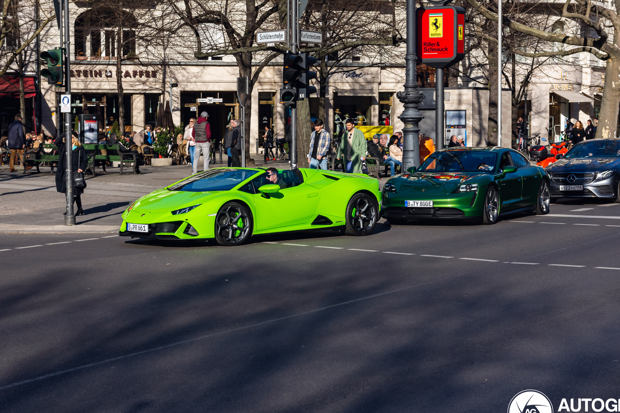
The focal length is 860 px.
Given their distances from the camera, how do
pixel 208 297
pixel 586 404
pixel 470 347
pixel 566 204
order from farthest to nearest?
1. pixel 566 204
2. pixel 208 297
3. pixel 470 347
4. pixel 586 404

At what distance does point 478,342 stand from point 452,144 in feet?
69.4

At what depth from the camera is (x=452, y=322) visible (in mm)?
7373

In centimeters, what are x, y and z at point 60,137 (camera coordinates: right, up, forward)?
(-618, 172, 2145)

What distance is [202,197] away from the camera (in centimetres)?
1265

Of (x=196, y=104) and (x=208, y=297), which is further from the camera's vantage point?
(x=196, y=104)

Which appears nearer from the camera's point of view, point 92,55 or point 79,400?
point 79,400

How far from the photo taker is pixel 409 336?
22.5 ft

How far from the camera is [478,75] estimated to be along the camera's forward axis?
159ft

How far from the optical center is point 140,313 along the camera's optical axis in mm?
7835

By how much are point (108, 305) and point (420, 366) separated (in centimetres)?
351

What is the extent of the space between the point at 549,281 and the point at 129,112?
123ft

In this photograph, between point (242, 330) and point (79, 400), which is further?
point (242, 330)

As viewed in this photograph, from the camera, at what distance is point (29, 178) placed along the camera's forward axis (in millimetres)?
26455

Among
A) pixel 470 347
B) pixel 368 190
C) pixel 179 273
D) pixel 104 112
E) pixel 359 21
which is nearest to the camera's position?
pixel 470 347

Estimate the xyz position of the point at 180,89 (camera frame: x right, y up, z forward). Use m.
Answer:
(-6.73, 6.06, 44.68)

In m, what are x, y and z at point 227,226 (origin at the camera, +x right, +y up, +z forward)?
(-1.21, -0.29, 12.70)

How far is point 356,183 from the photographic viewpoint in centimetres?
1413

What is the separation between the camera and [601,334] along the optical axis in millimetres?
6874

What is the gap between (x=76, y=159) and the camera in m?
16.4

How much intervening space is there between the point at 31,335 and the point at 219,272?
344 cm

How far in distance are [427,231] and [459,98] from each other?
888 inches

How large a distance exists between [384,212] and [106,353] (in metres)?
9.54
